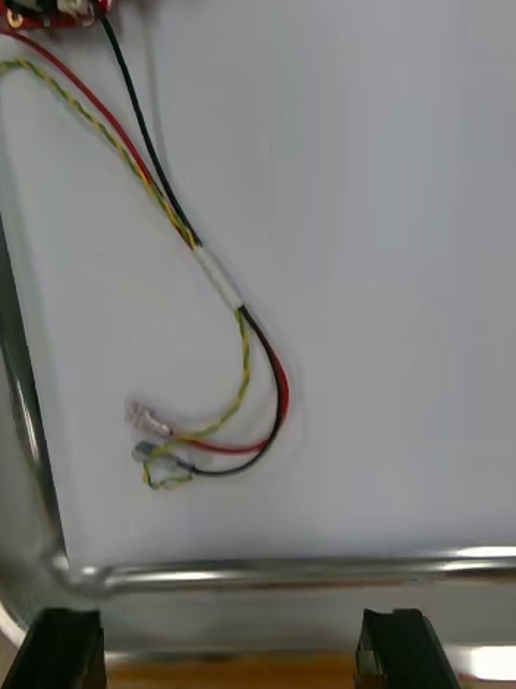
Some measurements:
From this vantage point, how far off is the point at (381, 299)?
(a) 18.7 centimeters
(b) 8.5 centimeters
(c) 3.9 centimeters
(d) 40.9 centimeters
a
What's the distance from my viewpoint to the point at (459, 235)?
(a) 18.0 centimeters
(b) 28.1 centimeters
a
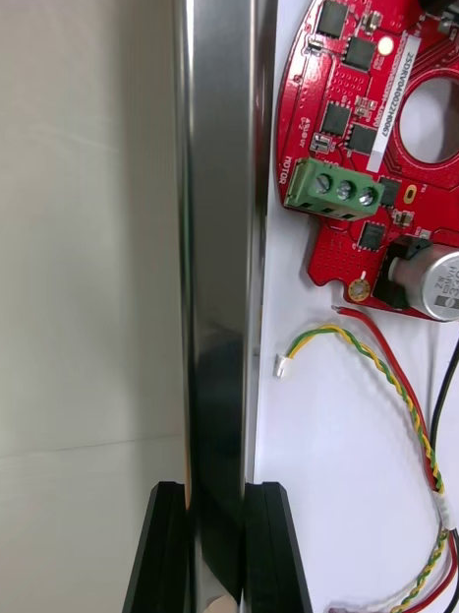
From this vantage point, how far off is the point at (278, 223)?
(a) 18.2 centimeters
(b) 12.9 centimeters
b
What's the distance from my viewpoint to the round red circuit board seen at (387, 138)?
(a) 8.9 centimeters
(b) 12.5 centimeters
b
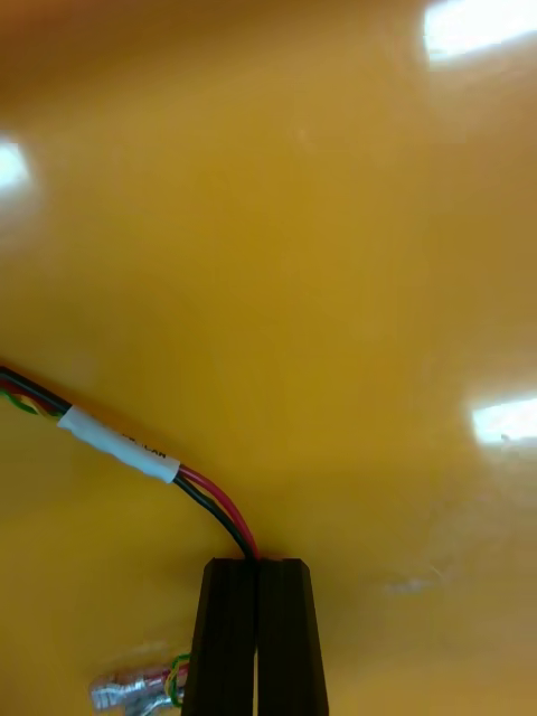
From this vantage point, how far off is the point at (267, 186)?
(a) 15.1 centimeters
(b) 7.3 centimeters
b
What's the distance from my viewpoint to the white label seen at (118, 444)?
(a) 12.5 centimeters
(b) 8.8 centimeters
b
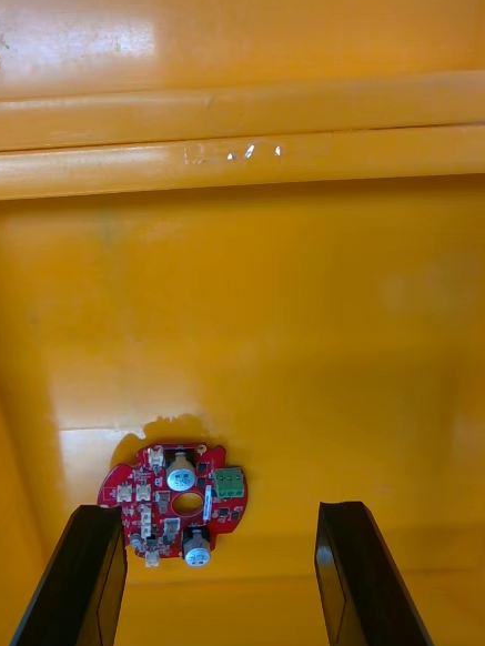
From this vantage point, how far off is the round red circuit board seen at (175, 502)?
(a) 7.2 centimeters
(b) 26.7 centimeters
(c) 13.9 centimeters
b
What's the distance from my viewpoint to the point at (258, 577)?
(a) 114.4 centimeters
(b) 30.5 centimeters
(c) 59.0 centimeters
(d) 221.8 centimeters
b
